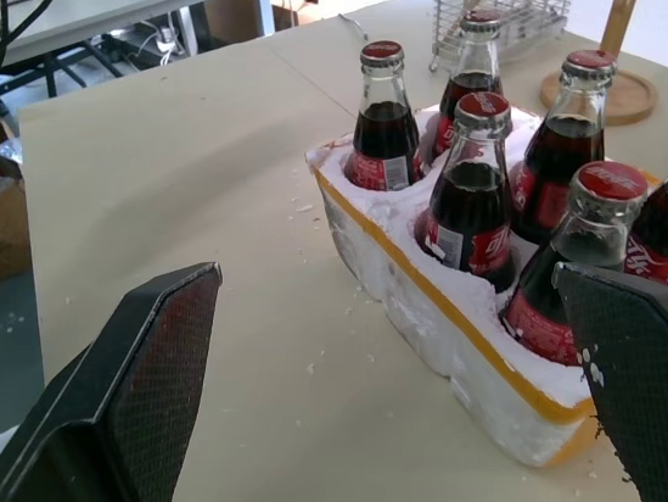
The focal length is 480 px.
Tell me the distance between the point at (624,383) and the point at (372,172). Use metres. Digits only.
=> 0.277
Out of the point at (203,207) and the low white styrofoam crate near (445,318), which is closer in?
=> low white styrofoam crate near (445,318)
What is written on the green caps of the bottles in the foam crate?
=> The caps are red, not green.
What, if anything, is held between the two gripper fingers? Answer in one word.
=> Nothing
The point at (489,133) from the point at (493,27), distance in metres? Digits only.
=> 0.130
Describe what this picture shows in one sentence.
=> A gripper's two black fingers are open over a beige table, beside a white foam crate holding glass bottles of dark soda with red caps and red labels.
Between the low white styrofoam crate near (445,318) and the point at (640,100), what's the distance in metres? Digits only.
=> 0.475
